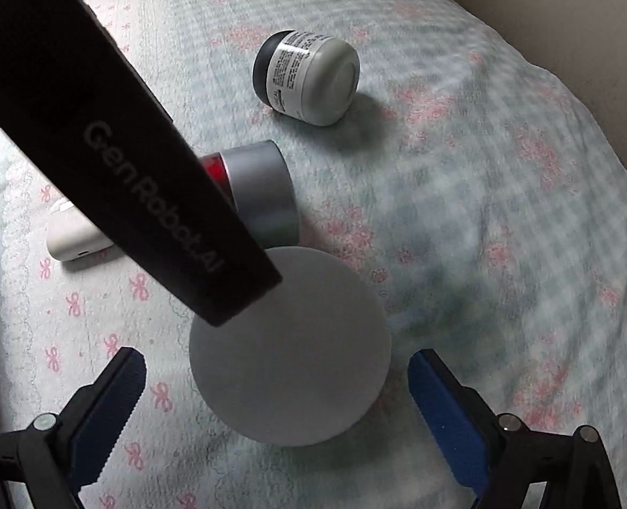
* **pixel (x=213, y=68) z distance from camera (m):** 0.21
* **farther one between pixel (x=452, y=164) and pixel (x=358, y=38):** pixel (x=358, y=38)
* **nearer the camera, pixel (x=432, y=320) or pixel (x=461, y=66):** pixel (x=432, y=320)
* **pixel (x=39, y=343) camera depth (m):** 0.15
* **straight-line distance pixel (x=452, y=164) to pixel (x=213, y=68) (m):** 0.18
